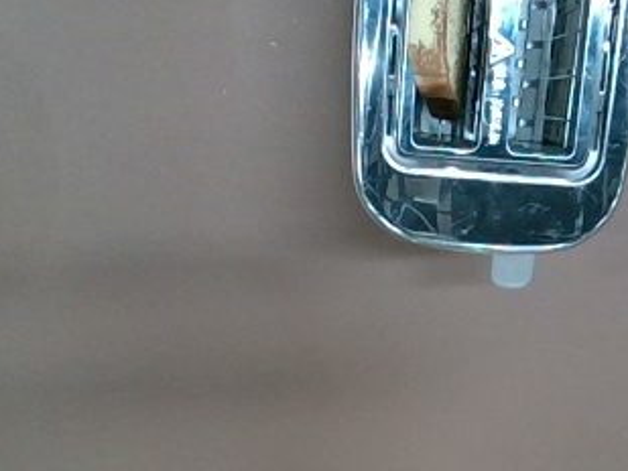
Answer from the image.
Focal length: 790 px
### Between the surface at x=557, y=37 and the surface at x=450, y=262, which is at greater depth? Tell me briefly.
The surface at x=450, y=262 is more distant.

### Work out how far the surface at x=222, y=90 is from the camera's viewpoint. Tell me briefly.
It's about 0.609 m away.

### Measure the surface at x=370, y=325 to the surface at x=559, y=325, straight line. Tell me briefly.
About 0.151 m, straight-line.

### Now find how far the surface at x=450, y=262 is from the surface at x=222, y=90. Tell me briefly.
That's roughly 0.216 m.

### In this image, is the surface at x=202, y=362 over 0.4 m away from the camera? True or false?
True.

